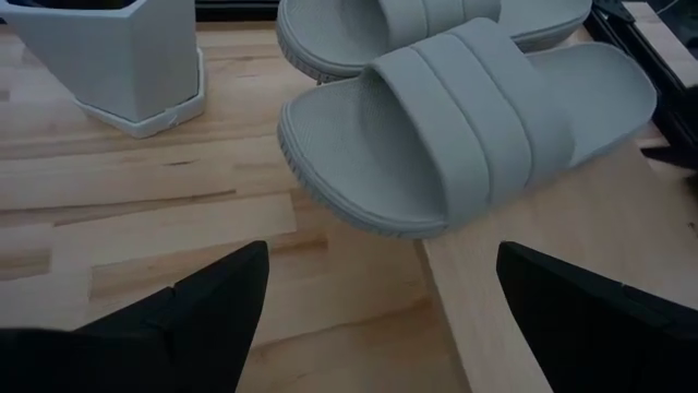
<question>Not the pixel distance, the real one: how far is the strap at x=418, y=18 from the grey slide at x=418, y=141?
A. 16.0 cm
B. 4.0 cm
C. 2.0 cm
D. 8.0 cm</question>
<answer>D</answer>
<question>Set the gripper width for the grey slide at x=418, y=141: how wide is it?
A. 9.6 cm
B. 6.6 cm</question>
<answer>A</answer>
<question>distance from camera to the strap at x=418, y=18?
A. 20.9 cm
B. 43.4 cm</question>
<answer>A</answer>
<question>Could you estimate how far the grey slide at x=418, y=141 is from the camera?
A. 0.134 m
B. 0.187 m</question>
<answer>B</answer>
